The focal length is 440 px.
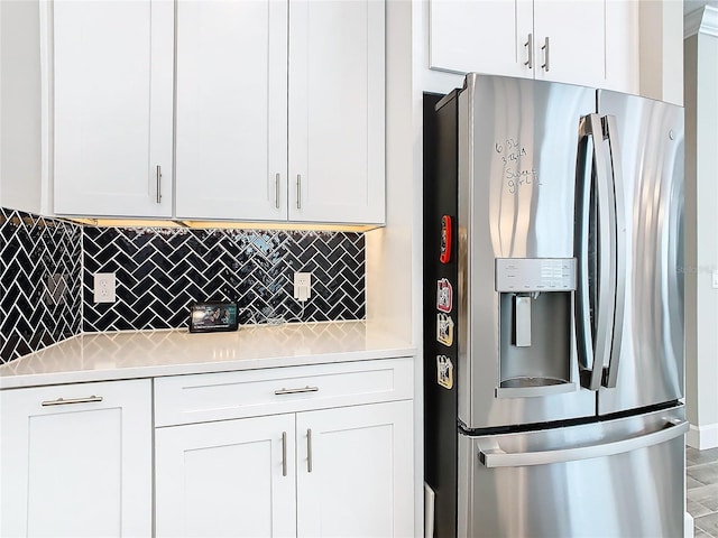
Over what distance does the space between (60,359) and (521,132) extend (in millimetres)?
1643

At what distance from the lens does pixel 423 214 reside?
164 centimetres

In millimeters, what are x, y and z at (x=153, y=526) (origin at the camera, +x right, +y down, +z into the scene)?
(-619, 774, 1312)

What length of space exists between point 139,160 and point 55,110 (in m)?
0.30

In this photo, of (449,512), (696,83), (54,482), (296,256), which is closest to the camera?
(54,482)

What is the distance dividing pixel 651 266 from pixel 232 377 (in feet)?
4.86

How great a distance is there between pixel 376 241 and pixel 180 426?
1.12m

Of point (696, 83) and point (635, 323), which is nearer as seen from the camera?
point (635, 323)

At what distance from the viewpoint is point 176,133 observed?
1.62m

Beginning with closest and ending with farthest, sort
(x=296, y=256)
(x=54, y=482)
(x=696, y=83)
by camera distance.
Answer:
(x=54, y=482) → (x=296, y=256) → (x=696, y=83)

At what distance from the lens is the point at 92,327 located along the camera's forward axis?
1874 mm

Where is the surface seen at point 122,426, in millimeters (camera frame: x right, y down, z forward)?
(-692, 462, 1279)

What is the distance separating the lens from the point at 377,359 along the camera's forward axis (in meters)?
1.53

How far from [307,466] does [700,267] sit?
10.1 feet

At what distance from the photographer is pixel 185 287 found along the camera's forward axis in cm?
198

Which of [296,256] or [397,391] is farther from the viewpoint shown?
[296,256]

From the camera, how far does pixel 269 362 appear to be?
1.40 metres

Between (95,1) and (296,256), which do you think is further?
(296,256)

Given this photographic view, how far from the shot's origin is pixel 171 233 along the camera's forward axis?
197cm

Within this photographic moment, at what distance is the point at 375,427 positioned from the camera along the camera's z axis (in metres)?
1.53

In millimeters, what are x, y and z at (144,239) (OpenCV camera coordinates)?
(-956, -132, 1942)

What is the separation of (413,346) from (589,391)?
60cm

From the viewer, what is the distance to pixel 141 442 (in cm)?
130
